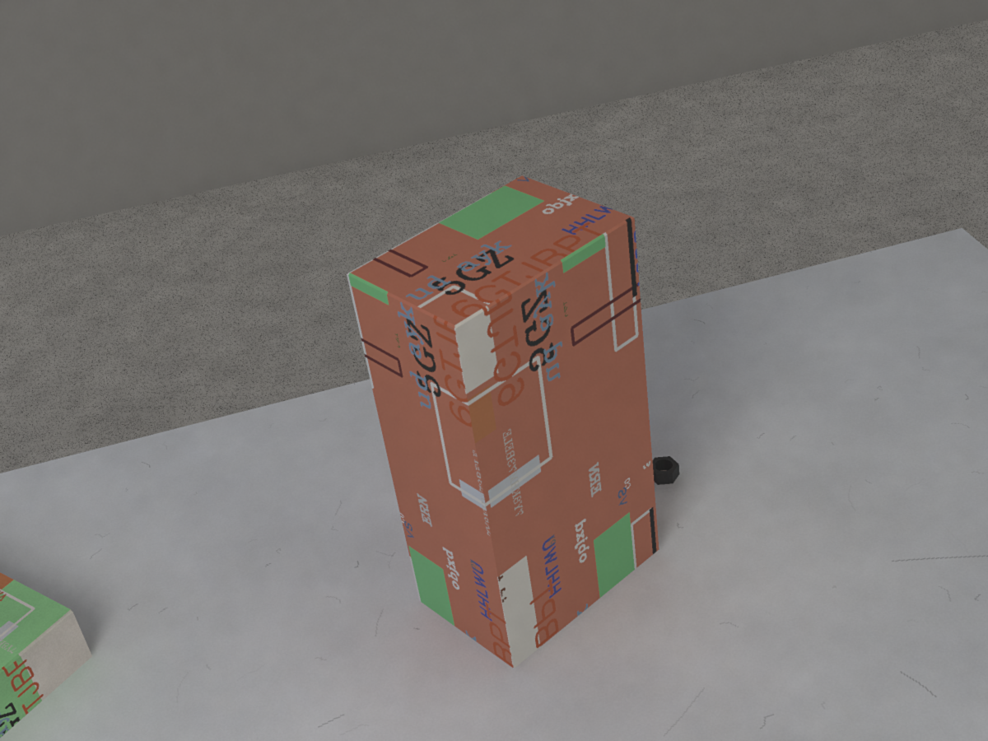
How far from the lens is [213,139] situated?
283.4cm

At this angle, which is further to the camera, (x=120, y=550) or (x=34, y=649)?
(x=120, y=550)

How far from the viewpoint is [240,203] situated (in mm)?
2823

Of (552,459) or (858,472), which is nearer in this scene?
(552,459)

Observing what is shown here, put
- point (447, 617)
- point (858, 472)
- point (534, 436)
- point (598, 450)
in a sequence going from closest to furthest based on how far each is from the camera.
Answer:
point (534, 436), point (598, 450), point (447, 617), point (858, 472)

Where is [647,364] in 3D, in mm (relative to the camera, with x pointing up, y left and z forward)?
(3, -83, 719)

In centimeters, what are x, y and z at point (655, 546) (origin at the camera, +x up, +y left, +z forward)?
(-7.9, -7.3, 59.8)

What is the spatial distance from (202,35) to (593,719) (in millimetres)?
2413

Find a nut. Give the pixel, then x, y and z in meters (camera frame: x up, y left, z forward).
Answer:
(667,466), at (-0.046, -0.084, 0.644)

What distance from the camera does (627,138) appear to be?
111.85 inches

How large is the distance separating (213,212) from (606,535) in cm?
236.5

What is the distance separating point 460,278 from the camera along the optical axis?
1.577 feet

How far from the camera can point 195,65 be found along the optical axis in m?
2.738

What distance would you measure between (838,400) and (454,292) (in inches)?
10.94

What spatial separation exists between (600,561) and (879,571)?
0.121 m

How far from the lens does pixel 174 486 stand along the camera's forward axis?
684 mm

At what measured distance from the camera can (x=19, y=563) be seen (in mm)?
650

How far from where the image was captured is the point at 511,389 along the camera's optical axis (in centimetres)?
48.8
